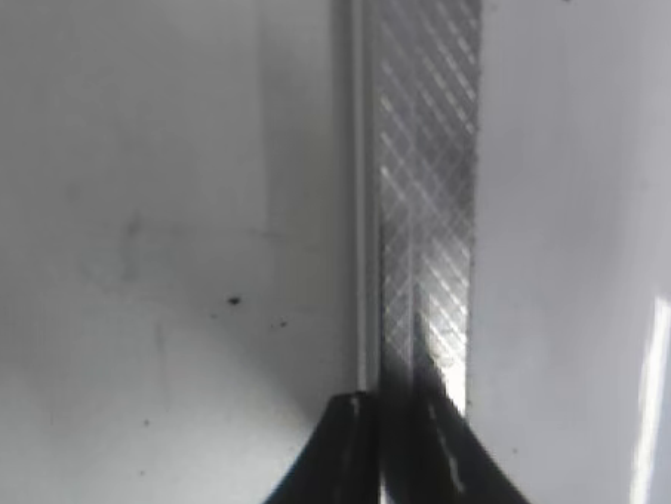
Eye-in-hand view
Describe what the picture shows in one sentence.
A blurry close-up shows a shiny strip with a crosshatched pattern running vertically between pale grey surfaces, with dark gripper fingers at the bottom and a few small dark specks on the left.
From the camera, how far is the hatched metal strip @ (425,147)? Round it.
approx. 4in
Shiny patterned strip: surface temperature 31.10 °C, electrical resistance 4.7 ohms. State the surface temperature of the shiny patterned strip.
The surface temperature of the strip is 31.10 °C.
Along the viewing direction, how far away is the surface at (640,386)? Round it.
approx. 5in
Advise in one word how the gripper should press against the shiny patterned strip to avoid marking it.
Gently
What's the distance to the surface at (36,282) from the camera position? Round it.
approx. 4in
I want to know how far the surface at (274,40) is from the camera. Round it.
approx. 4in
